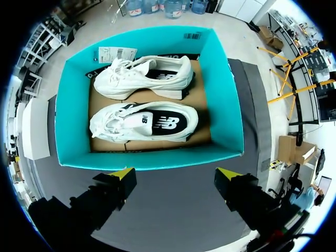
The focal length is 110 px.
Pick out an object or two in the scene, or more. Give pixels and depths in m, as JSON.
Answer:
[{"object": "shoebox", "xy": [225, 94], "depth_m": 0.195}, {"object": "tag", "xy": [116, 54], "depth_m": 0.218}]

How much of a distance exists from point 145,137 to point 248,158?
1.154ft

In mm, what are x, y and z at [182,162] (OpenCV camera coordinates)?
(11, 51, 165)

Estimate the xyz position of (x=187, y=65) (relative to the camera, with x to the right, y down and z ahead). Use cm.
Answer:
(2.2, -12.7, 19.2)

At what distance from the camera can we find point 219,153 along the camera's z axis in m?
0.19

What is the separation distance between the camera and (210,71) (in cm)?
24.0

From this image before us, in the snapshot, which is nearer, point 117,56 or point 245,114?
point 117,56

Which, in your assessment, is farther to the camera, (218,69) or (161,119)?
(161,119)

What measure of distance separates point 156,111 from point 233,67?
0.33m

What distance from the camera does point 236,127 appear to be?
17.6 cm

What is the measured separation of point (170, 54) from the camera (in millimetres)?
272

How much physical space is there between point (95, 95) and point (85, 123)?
100 millimetres

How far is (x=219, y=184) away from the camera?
0.10 meters

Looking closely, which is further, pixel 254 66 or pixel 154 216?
pixel 254 66

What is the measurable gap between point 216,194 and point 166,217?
0.20 meters

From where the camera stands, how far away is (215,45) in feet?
0.59

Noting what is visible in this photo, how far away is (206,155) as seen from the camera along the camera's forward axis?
0.622 ft

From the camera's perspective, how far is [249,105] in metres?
0.33
